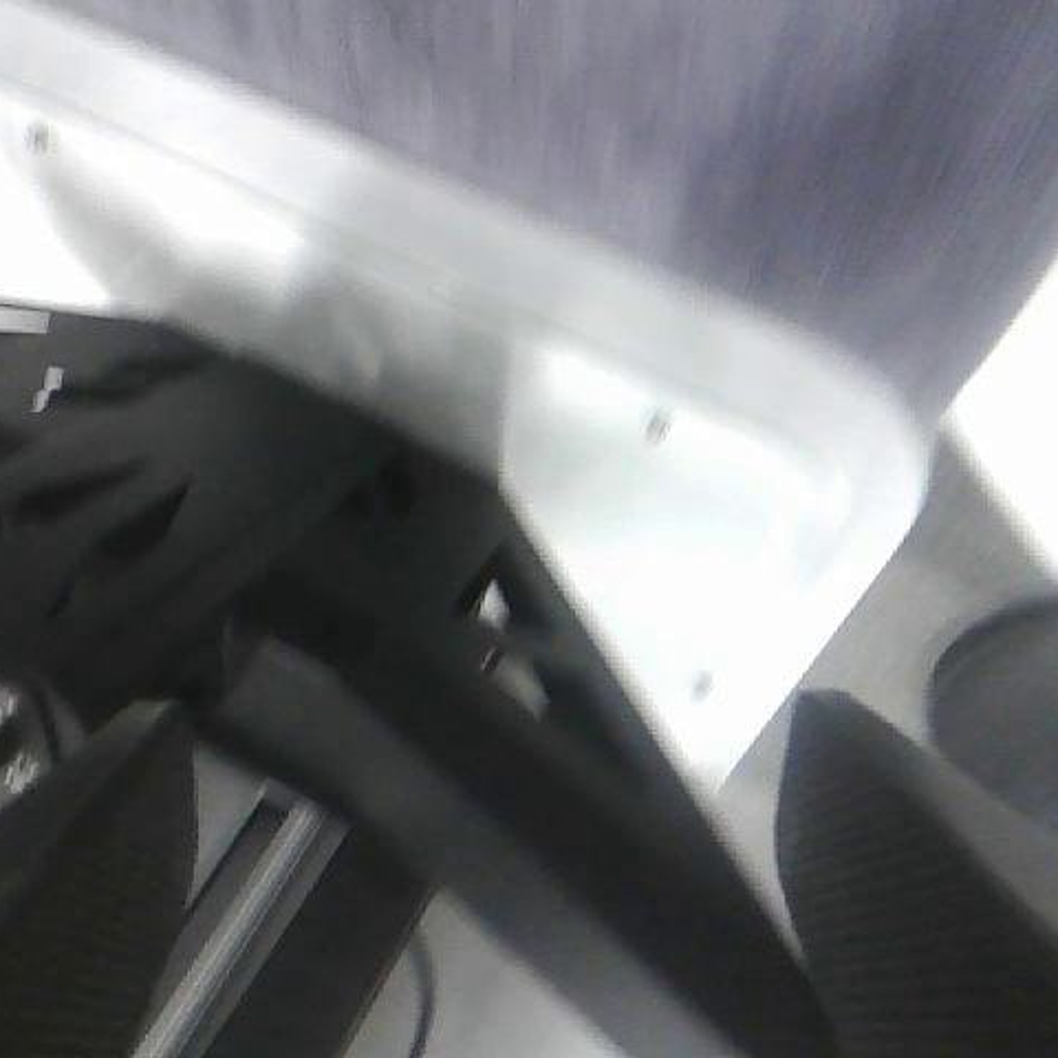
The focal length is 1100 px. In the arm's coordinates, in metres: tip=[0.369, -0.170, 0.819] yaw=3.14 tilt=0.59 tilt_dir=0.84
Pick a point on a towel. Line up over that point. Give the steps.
Towel: at (657, 133)
Going straight down, the gripper lands at: (685, 353)
Gap right in the image ~ -0.009 m
Gap up in the image ~ 0.035 m
Image right, in the arm's axes = (cos(yaw), sin(yaw)) = (cos(3.14), sin(3.14)) = (-1.000, 0.002)
Image up, in the arm's axes = (-sin(yaw), cos(yaw)) = (-0.002, -1.000)
Move = gap right * image right + gap up * image up = -0.009 * (-1.000, 0.002) + 0.035 * (-0.002, -1.000) = (0.009, -0.035) m
Goal = tip + move = (0.369, -0.170) + (0.009, -0.035) = (0.378, -0.205) m
Length of the move = sqrt(0.009**2 + (-0.035)**2) = 0.036 m
Already lined up (within 0.02 m)? 0.036 >= 0.02, so no
